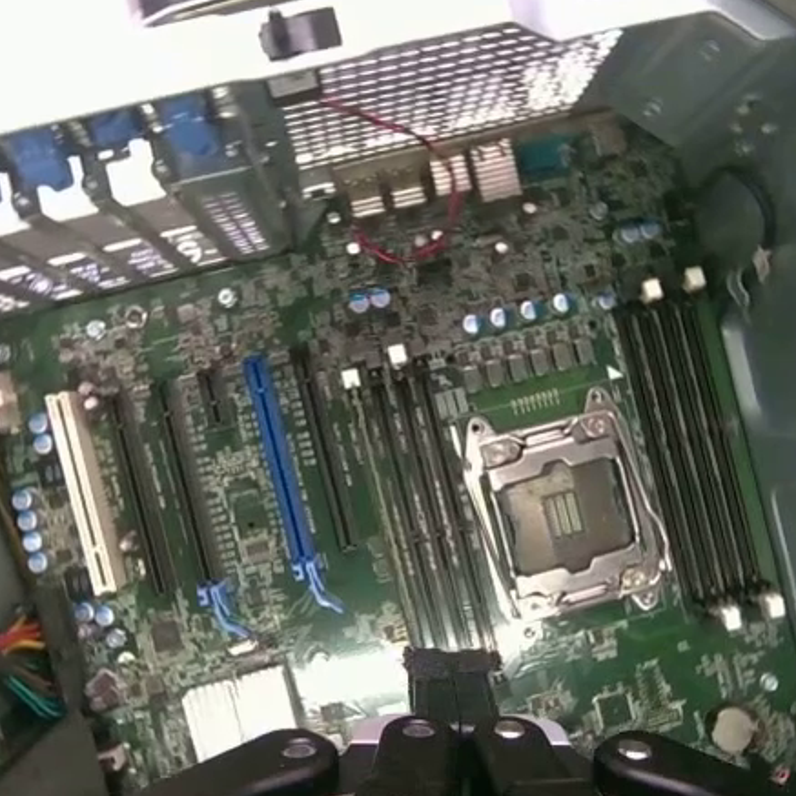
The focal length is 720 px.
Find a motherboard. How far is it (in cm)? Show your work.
Location: (325, 458)
Endpoints: (72, 604), (742, 431)
Span in the image = √((742 − 72)² + (604 − 431)²) = 692 px
Actual span ≈ 30.8 cm
Depth = focal length × actual span ÷ span in the image = 720 × 30.8 ÷ 692 = 32.0 cm
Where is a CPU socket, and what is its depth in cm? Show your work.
Location: (574, 536)
Endpoints: (540, 424), (594, 604)
Span in the image = √((594 − 540)² + (604 − 424)²) = 188 px
Actual span ≈ 8.4 cm
Depth = focal length × actual span ÷ span in the image = 720 × 8.4 ÷ 188 = 32.2 cm
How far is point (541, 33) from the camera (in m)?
0.183
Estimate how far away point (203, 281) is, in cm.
31.7
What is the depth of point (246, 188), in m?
0.225
